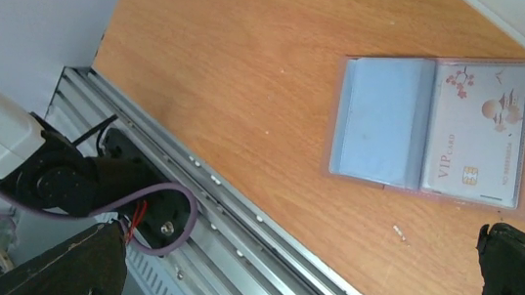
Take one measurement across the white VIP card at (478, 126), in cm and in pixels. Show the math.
True size ≈ 9.3 cm
Edges: (468, 199), (487, 62)
Apparent size = sqrt((487 - 468)^2 + (199 - 62)^2) = 138 px
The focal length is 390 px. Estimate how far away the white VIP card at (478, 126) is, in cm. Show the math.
Distance = focal length * true size / apparent size = 390 * 9.3 / 138 = 26.3 cm
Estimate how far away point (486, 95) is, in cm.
25.7
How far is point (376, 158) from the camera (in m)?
0.291
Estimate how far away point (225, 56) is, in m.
0.424
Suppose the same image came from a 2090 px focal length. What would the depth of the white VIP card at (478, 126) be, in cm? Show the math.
Distance = focal length * true size / apparent size = 2090 * 9.3 / 138 = 140.8 cm
